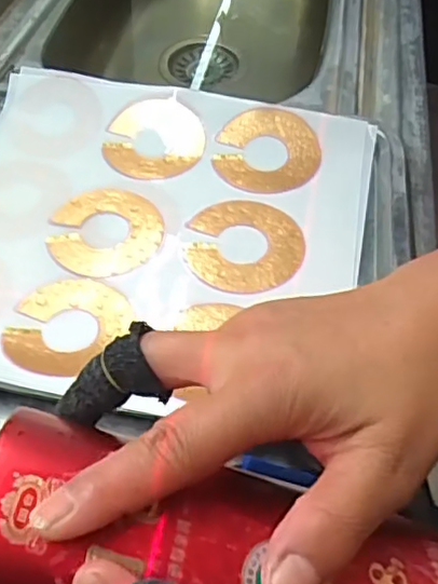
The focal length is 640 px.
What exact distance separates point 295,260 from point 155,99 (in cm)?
19.5

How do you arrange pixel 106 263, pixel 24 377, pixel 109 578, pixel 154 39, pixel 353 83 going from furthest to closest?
pixel 154 39 → pixel 353 83 → pixel 106 263 → pixel 24 377 → pixel 109 578

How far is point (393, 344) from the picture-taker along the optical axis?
23.6 cm

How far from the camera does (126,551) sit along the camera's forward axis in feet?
0.681

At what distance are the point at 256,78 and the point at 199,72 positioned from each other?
2.53 inches

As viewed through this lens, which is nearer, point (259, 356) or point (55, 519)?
point (55, 519)

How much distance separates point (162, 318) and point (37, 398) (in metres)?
0.093

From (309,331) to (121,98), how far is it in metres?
0.356

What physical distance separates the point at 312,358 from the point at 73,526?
0.310 ft

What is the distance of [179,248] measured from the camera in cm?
45.1

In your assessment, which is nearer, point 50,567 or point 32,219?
point 50,567

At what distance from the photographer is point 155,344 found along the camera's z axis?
0.254 metres

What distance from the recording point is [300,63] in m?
0.702

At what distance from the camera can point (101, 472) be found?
204 millimetres

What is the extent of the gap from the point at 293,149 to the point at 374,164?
0.063 meters

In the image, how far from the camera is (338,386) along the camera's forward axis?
0.227 meters

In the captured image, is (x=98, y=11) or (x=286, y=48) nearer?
(x=286, y=48)

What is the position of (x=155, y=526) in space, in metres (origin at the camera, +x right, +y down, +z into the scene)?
(-0.021, 0.072, 0.213)

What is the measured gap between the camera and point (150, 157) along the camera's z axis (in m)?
0.507

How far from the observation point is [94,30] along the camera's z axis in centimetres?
94.7

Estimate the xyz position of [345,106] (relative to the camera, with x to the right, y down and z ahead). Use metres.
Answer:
(0.109, -0.161, 0.549)

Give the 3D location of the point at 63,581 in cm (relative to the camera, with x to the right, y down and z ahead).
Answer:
(-4.7, 8.5, 20.1)

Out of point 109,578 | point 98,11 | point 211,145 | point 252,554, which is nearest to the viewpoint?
point 109,578
